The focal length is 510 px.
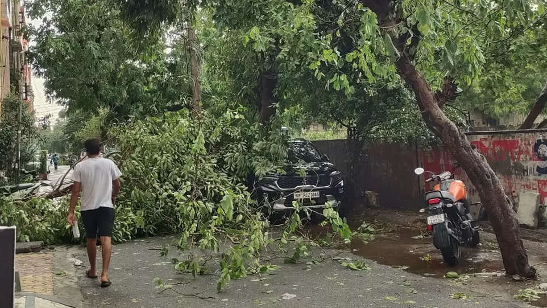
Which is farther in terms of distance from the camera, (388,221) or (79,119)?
(79,119)

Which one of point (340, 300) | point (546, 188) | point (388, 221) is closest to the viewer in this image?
point (340, 300)

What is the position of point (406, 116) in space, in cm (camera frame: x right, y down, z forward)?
(286, -81, 1093)

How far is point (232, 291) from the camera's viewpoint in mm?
5771

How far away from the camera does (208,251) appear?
25.7ft

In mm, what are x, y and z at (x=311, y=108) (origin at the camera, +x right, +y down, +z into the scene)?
(899, -1082, 12097)

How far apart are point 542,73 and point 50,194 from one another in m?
11.2

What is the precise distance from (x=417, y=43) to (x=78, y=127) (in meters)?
33.5

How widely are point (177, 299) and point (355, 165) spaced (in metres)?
7.96

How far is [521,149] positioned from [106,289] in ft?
25.1

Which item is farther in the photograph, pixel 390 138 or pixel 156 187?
pixel 390 138

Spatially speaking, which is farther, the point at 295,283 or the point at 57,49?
the point at 57,49

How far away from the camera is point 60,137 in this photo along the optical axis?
7136cm

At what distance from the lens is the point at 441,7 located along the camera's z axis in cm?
654

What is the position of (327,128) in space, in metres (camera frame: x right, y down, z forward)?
(1.60, -0.74, 14.99)

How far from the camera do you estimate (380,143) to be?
13214 mm

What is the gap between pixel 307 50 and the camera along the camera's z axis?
30.2 feet

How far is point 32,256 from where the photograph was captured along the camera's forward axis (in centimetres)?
784

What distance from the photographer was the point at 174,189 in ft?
31.9

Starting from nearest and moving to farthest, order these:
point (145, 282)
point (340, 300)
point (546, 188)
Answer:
1. point (340, 300)
2. point (145, 282)
3. point (546, 188)

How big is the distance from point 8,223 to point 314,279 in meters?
5.39

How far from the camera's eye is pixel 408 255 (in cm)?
760

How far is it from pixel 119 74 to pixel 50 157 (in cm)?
4380
